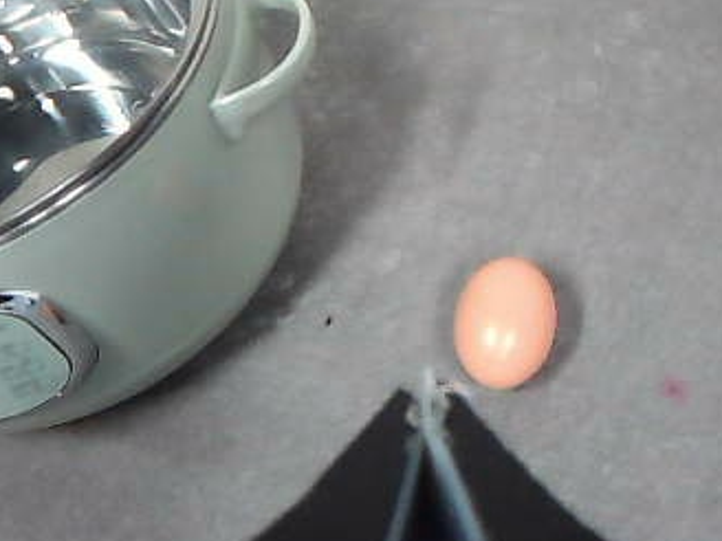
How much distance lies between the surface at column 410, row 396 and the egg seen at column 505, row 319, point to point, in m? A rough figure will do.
around 0.28 m
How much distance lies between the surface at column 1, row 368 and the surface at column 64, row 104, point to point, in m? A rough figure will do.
around 0.19 m
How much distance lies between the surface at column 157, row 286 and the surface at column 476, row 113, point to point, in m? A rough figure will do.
around 0.20 m
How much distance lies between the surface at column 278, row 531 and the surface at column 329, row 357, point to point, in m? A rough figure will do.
around 0.36 m
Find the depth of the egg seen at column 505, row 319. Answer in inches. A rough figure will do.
around 16 in
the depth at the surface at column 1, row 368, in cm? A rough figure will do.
around 39 cm
